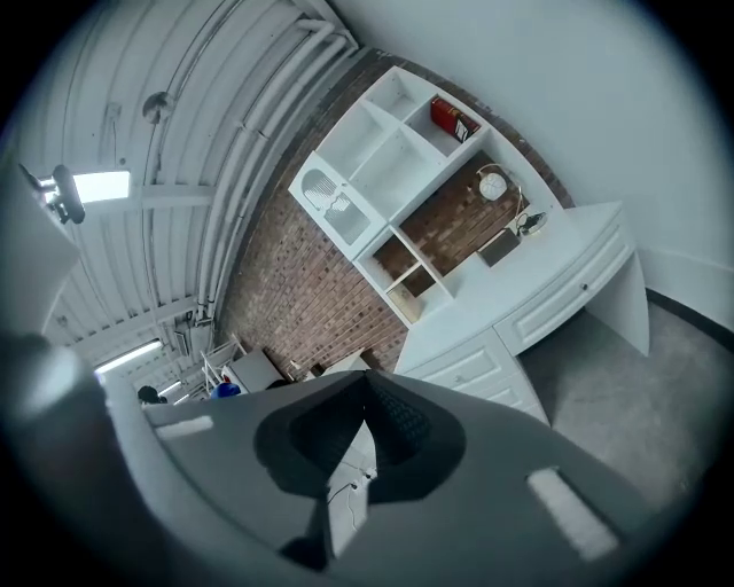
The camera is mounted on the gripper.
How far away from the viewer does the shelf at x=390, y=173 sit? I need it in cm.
97.4cm.
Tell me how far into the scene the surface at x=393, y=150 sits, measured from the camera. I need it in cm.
83.5cm.
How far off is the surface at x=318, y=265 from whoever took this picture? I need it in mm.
1464mm.
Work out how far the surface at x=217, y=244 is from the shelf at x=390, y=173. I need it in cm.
197.3cm.
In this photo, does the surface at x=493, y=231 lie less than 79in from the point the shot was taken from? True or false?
True.
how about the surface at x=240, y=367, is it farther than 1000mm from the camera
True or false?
True.
